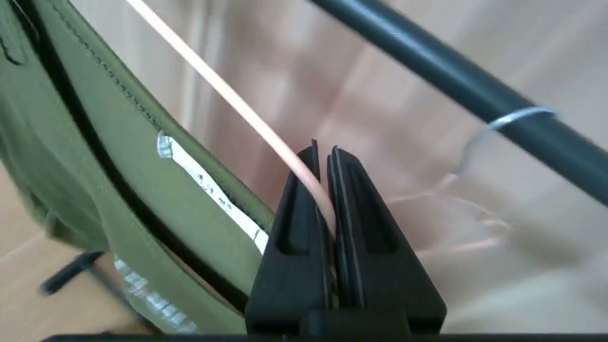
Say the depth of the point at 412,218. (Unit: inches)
21.6
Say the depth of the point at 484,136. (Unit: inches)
15.2
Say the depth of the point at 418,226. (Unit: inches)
21.8
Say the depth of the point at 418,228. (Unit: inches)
21.9
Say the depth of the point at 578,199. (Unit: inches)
15.1
